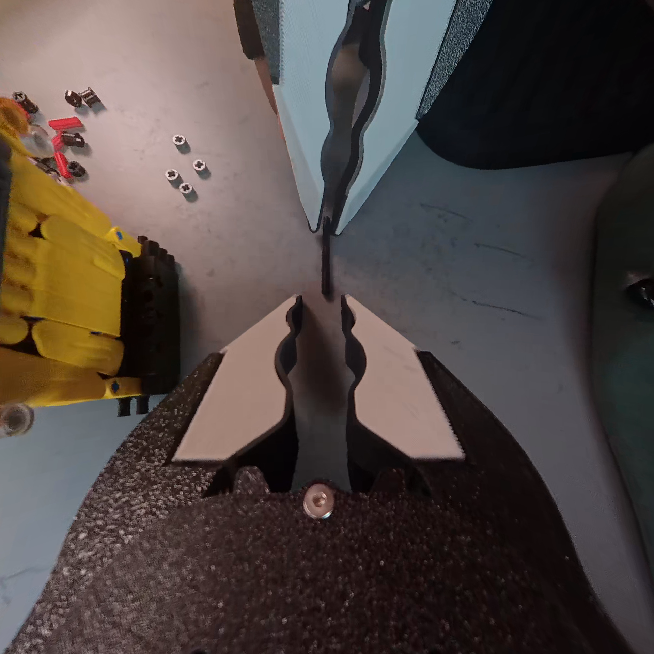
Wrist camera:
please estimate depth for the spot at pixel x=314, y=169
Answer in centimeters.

Approximately 12.9 centimeters.

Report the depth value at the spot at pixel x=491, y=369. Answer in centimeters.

Roughly 15.5 centimeters.

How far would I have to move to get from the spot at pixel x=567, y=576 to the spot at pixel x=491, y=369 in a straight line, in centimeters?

~12.2 centimeters

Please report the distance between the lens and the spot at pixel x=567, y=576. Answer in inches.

Looks like 1.8 inches.

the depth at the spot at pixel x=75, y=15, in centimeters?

The spot at pixel x=75, y=15 sits about 18.0 centimeters away.

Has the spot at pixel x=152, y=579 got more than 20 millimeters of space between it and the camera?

Yes

